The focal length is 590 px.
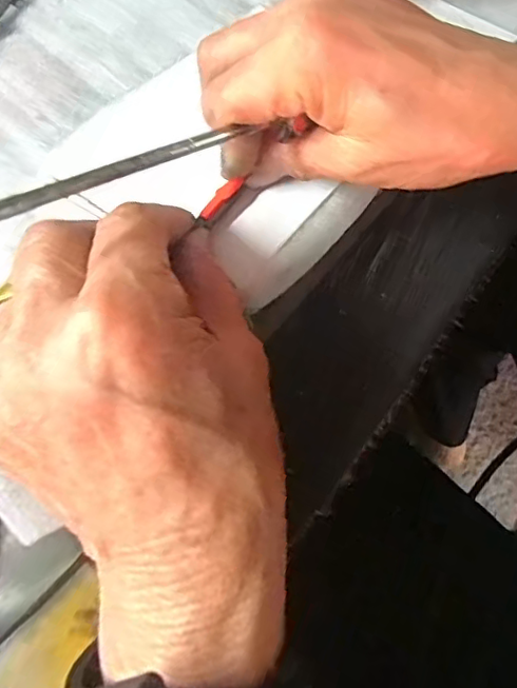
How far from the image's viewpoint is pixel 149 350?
15.8 centimetres

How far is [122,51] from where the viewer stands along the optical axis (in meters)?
0.293

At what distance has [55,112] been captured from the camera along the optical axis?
290 millimetres

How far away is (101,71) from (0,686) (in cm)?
24.2

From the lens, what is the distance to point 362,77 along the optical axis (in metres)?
0.154

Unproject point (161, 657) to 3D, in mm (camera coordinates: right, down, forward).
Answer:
(-18, 68, 172)

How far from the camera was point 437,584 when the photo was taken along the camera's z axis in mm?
398

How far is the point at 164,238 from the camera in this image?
183mm

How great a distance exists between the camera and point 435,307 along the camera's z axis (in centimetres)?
23.5

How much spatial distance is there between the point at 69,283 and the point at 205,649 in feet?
0.317

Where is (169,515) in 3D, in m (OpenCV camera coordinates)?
(-0.018, 0.037, 0.168)

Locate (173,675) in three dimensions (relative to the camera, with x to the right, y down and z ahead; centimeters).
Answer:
(-1.5, 7.1, 17.1)

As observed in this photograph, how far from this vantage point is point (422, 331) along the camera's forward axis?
235 mm

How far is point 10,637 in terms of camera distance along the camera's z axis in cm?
23.7
